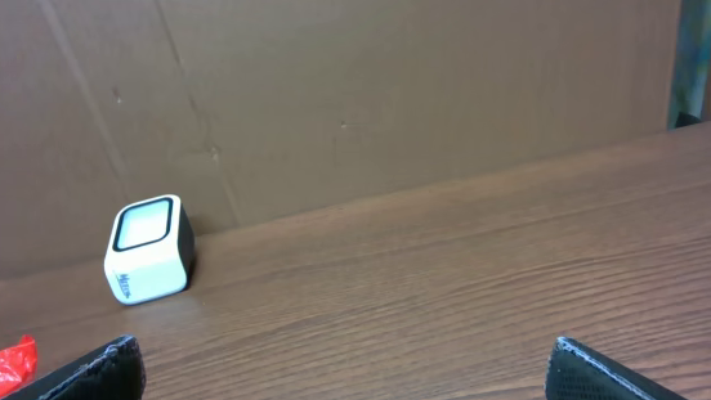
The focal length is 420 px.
Operator: Is the spot at pixel (273, 287) set back farther from the camera than the spot at pixel (86, 373)? Yes or no?
Robot: yes
Operator: Which is the closer of the two, the spot at pixel (83, 396) or the spot at pixel (539, 76)? Reply in plain English.
Robot: Should be the spot at pixel (83, 396).
Operator: distance camera the spot at pixel (656, 143)
Reply in plain English.
Robot: The camera is 61.6 centimeters from the spot at pixel (656, 143).
Operator: What's the camera's distance to the spot at pixel (213, 124)? Reply in plain English.
Robot: The camera is 59.9 centimeters from the spot at pixel (213, 124).
